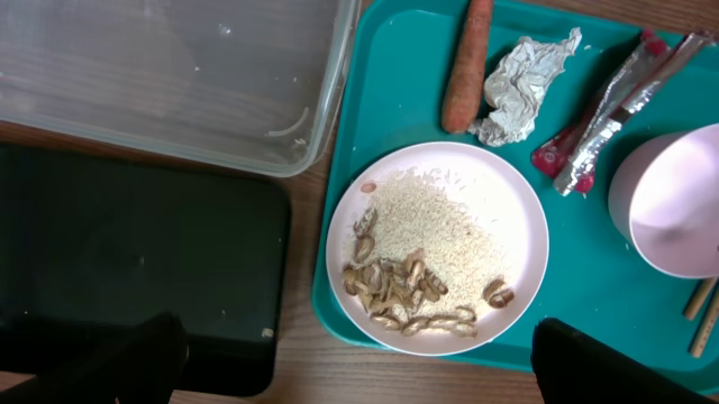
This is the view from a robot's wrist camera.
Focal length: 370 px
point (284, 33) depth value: 11.3 inches.
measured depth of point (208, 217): 12.3 inches.
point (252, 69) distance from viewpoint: 11.5 inches.
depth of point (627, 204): 11.4 inches.
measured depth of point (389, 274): 12.3 inches.
